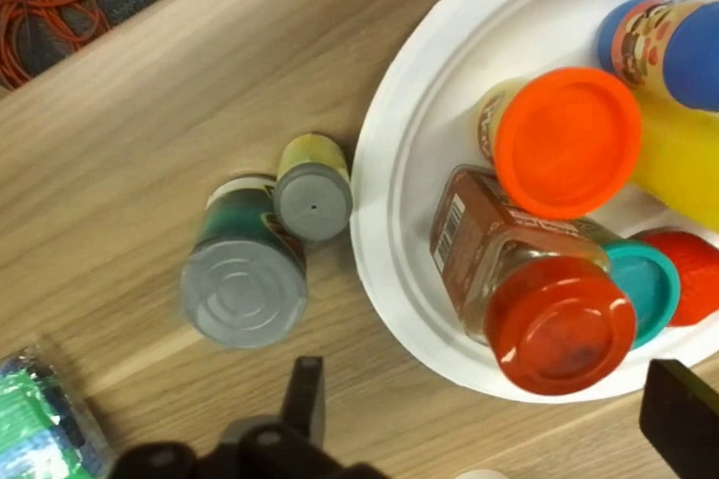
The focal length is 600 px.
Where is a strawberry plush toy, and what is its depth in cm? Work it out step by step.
Position in the image: (708, 280)
Edges: (688, 233), (711, 313)
Size in the image = √((711 − 688)² + (313 − 233)²) = 83 px
Actual size ≈ 3.6 cm
Depth = focal length × actual size / size in the image = 600 × 3.6 / 83 = 26.0 cm
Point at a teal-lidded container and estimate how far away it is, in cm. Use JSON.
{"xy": [647, 285], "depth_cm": 23.8}
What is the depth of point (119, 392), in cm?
30.3
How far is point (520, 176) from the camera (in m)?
0.20
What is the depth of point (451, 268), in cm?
22.8
